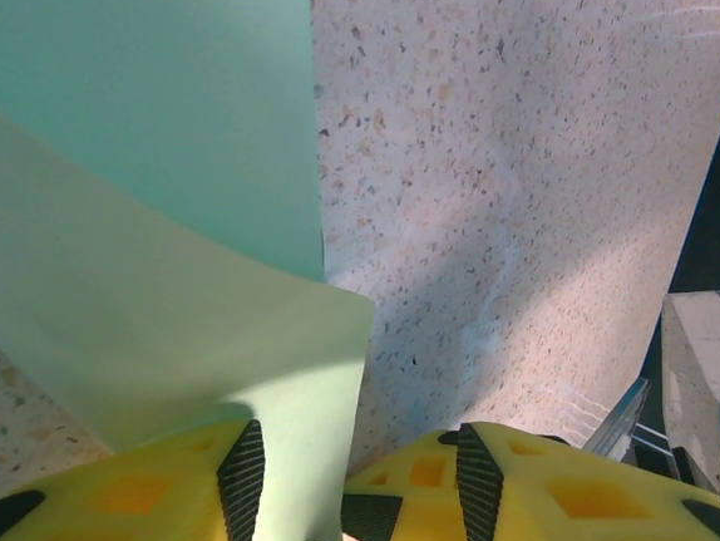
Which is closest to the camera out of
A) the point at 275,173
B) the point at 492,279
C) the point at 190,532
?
the point at 190,532

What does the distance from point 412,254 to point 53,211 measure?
0.09 m

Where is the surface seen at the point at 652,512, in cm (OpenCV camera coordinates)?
(3.5, 2.9, 5.9)

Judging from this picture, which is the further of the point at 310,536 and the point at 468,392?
the point at 468,392

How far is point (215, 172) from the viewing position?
0.08m

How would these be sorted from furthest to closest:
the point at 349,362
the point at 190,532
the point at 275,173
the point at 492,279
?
the point at 492,279
the point at 349,362
the point at 275,173
the point at 190,532

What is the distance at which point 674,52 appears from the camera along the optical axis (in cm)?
24.9

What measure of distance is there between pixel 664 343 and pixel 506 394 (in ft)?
0.42

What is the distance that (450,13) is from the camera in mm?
114

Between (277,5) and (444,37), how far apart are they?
1.99 inches

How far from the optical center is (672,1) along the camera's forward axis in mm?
224

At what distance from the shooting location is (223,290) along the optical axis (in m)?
0.09

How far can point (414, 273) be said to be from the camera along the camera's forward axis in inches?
5.45

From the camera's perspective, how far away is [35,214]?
0.06 meters

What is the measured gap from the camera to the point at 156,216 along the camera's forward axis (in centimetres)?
7.4

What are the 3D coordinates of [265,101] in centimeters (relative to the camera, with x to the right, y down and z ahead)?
(-1.6, -2.9, 8.3)

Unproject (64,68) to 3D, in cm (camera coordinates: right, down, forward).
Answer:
(-3.7, -2.6, 6.0)

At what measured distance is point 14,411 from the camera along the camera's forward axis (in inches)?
2.83

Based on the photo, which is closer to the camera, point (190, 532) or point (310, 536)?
point (190, 532)

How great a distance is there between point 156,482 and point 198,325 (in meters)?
0.03

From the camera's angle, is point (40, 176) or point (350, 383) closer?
point (40, 176)

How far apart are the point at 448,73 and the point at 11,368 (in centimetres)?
10.9

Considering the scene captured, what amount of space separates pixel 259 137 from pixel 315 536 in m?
0.10
